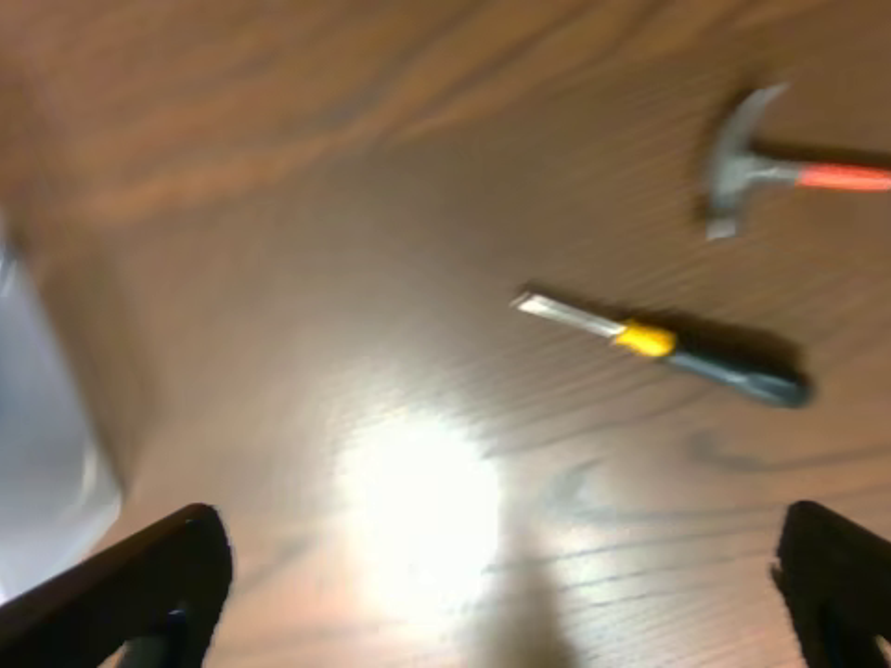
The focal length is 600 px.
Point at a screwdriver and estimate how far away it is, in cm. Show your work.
Position in the image: (776, 386)
Opposite edges: (526, 292), (809, 398)
Apparent size = √((809 − 526)² + (398 − 292)²) = 302 px
True size ≈ 14.4 cm
Depth = focal length × true size / apparent size = 600 × 14.4 / 302 = 28.6 cm
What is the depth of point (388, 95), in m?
0.264
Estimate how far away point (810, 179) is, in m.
0.267
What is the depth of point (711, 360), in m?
0.285
